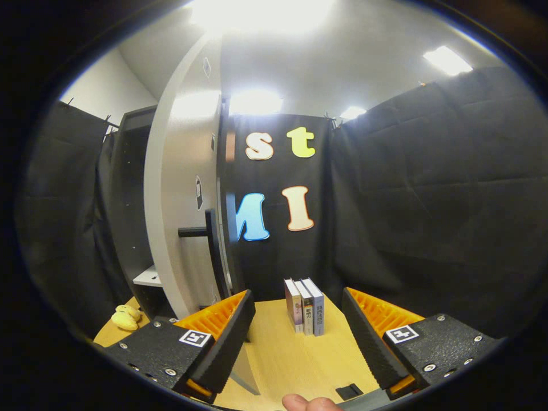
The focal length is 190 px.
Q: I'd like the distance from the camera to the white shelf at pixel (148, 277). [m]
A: It's about 0.488 m away.
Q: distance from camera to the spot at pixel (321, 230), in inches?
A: The spot at pixel (321, 230) sits about 44.5 in away.
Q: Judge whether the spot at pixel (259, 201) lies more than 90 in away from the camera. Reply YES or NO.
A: NO
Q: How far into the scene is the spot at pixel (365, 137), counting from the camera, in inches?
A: That's 34.2 in.
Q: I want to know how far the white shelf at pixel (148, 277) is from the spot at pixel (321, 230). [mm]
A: They're about 981 mm apart.
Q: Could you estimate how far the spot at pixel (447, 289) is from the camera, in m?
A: Somewhere near 0.402 m.
